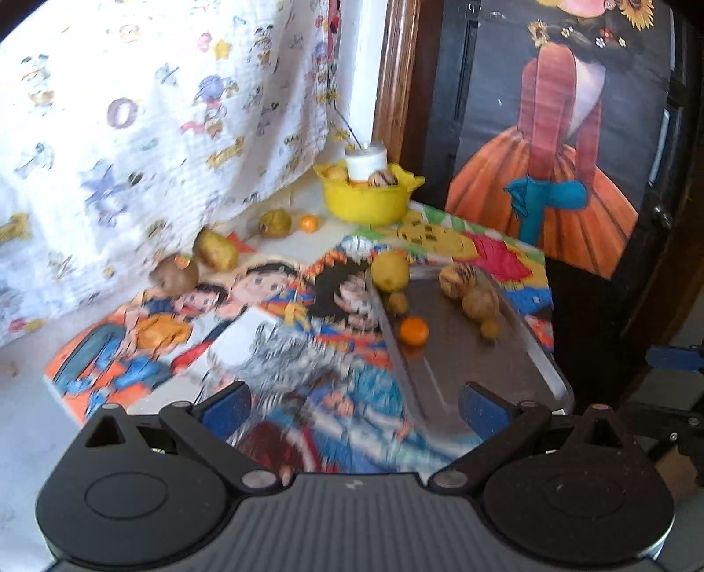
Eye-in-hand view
Between the spot at pixel (196, 428) and the spot at pixel (108, 237), what's the distance?
A. 1.122 m
B. 0.590 m
C. 2.132 m
D. 0.310 m
=> D
Is the spot at pixel (196, 428) more distant from the camera than 0.11 m?
A. Yes
B. No
=> B
What depth does the camera see the spot at pixel (108, 237) at?
A. 0.589 m
B. 0.869 m
C. 0.271 m
D. 0.399 m
=> C
depth of the spot at pixel (358, 403)
A. 0.192 m
B. 0.303 m
=> B
